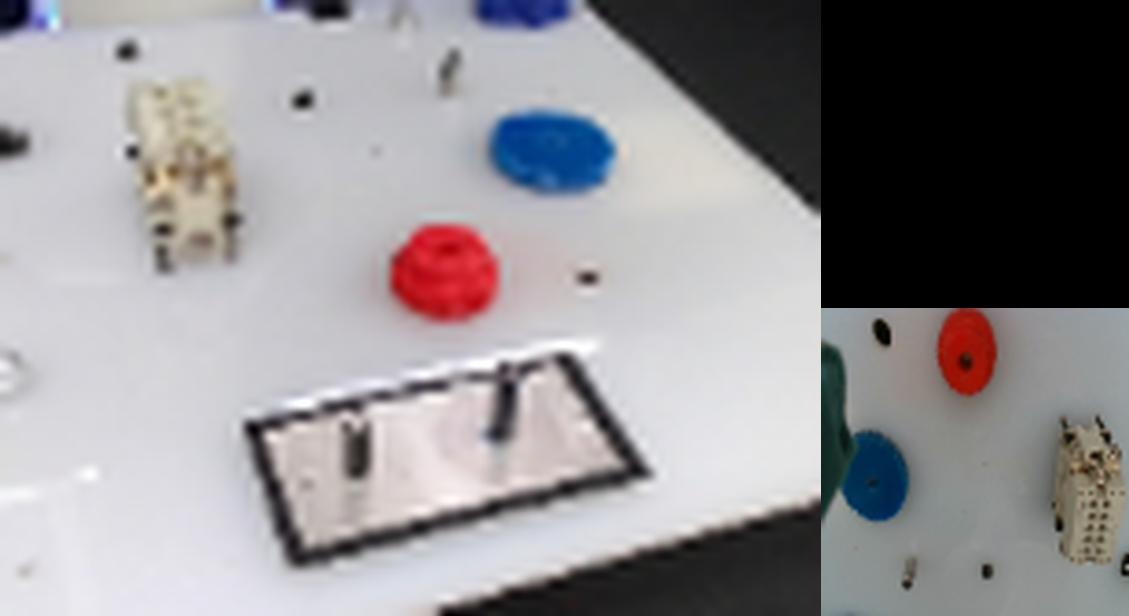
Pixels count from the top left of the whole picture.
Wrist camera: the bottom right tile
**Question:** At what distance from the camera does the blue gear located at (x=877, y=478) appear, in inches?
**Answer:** 12.2

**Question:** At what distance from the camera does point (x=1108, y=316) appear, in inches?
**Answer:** 10.3

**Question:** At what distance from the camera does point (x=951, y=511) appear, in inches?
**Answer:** 12.9

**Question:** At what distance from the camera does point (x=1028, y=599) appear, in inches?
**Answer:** 14.4

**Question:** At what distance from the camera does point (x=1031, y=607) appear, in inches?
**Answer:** 14.6

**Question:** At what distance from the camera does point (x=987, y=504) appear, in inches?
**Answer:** 12.9

